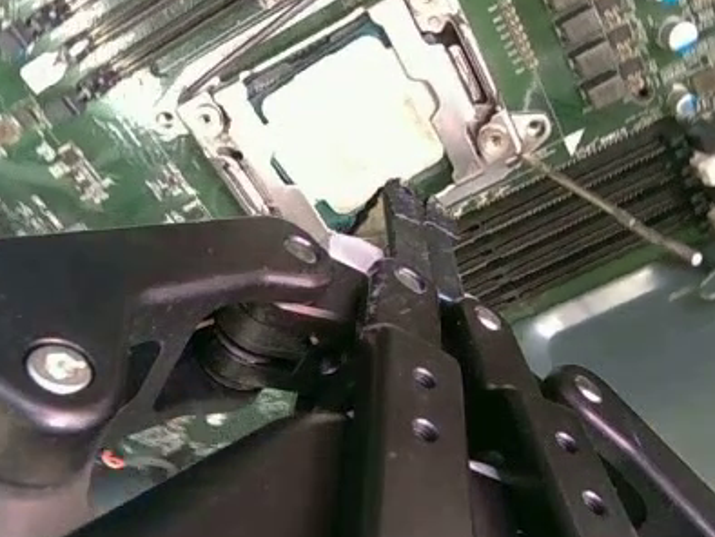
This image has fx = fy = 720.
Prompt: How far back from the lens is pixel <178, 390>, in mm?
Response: Pixel <178, 390> sits about 102 mm away.

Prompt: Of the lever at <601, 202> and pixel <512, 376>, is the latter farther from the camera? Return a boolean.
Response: False

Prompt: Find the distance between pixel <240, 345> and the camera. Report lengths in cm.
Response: Pixel <240, 345> sits about 10.7 cm away.

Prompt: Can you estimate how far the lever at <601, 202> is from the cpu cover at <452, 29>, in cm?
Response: Roughly 7.3 cm.

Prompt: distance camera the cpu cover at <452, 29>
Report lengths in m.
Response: Looks like 0.198 m.

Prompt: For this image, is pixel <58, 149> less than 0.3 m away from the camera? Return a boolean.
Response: True

